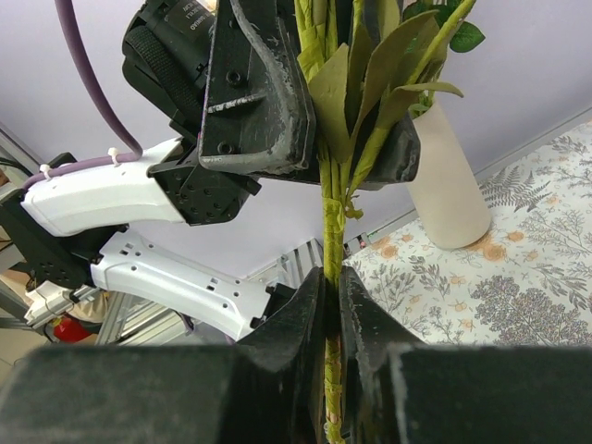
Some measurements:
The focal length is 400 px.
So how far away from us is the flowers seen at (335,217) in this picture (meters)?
0.126
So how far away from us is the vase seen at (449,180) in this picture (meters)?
0.514
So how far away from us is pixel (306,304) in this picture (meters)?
0.102
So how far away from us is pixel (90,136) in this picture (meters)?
0.665
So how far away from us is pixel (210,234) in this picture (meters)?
0.776
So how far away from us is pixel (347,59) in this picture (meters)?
0.110
